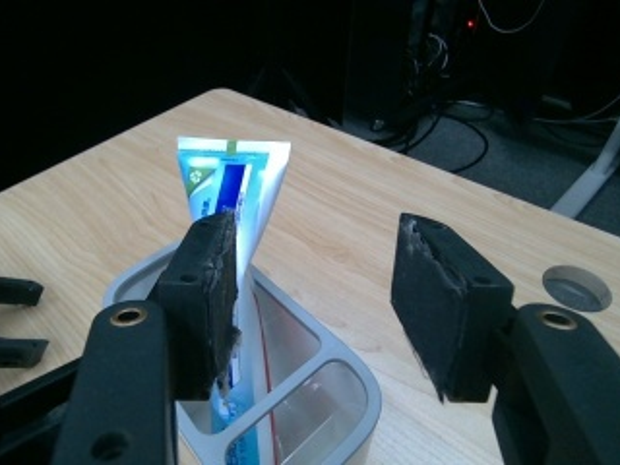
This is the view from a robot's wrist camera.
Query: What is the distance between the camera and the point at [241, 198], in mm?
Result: Roughly 186 mm from the viewpoint.
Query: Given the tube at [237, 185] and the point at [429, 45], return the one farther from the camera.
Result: The point at [429, 45] is more distant.
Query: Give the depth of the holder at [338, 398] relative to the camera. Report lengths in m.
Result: I'd say 0.183 m.
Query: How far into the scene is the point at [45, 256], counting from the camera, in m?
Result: About 0.392 m.
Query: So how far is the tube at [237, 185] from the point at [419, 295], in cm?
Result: ~11.6 cm
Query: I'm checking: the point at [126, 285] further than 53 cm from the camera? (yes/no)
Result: no
